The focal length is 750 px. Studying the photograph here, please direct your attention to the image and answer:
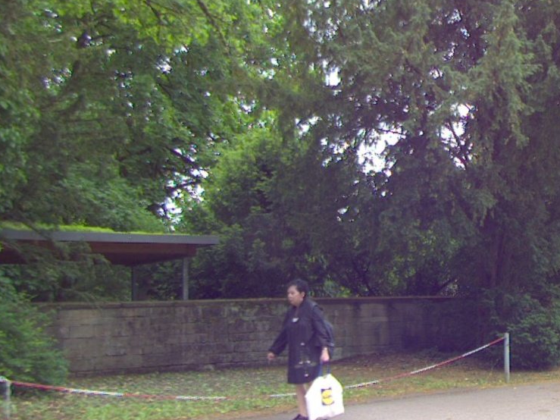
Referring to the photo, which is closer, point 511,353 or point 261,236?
point 511,353

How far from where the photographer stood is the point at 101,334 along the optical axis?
45.1 feet

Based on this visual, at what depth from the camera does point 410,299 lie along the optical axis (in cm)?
1600

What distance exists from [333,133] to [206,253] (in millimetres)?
6397

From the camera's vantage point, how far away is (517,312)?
13.4 meters

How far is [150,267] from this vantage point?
19.6m

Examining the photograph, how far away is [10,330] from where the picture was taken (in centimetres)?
1033

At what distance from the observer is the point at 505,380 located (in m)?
10.7

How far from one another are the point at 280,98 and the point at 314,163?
1384 millimetres

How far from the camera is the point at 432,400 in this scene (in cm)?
922

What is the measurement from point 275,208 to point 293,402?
8.02 m

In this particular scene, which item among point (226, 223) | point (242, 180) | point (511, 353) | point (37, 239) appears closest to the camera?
point (511, 353)

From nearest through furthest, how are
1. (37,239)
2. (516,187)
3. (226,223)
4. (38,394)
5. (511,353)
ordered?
(38,394)
(516,187)
(511,353)
(37,239)
(226,223)

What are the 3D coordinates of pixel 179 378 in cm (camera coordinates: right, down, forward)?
(-155, 256, 1204)

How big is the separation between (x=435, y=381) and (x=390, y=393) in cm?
118

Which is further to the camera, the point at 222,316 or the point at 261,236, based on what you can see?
the point at 261,236

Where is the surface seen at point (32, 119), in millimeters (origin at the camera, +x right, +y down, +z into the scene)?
(-3508, -1226, 11771)

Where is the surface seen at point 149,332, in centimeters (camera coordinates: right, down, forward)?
(-230, 215, 1404)

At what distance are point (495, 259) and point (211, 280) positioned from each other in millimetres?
7034

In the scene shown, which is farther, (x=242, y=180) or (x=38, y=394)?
(x=242, y=180)

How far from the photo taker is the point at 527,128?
11.7m

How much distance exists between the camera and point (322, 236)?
14.3 meters

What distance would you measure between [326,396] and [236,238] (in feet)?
27.2
